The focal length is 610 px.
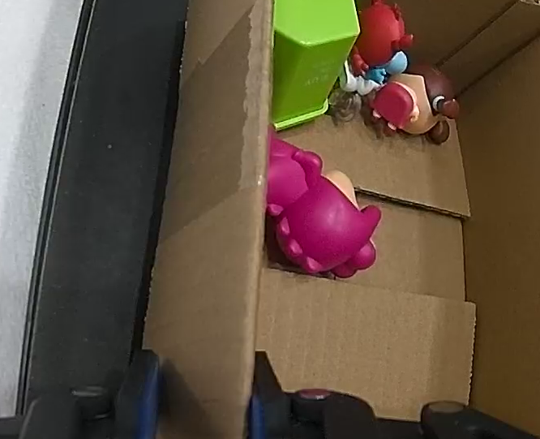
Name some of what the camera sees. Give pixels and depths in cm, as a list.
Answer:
- small brown-haired figurine [416, 104]: 26.7 cm
- green hexagonal cup [310, 46]: 21.0 cm
- magenta toy [319, 216]: 22.1 cm
- cardboard box [534, 200]: 25.2 cm

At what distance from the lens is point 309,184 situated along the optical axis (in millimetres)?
226

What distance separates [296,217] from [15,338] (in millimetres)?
111

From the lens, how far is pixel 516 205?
26.2 centimetres

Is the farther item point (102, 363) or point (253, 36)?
point (102, 363)

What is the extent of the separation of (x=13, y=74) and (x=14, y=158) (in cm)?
3.8

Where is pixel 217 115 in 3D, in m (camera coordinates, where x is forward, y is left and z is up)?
(0.169, 0.015, 0.029)

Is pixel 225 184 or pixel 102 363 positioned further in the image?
pixel 102 363

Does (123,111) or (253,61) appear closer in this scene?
(253,61)

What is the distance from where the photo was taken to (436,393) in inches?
9.83

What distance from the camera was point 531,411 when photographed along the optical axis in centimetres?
22.4

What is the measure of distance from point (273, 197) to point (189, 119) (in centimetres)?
4.6

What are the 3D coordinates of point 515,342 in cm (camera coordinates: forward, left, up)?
(24.4, -10.7, -5.2)

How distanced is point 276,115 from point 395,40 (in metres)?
0.06

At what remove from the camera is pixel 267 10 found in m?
0.16

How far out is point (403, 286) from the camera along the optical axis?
10.48 inches

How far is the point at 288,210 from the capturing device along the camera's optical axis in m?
0.22

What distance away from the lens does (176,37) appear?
0.877 feet
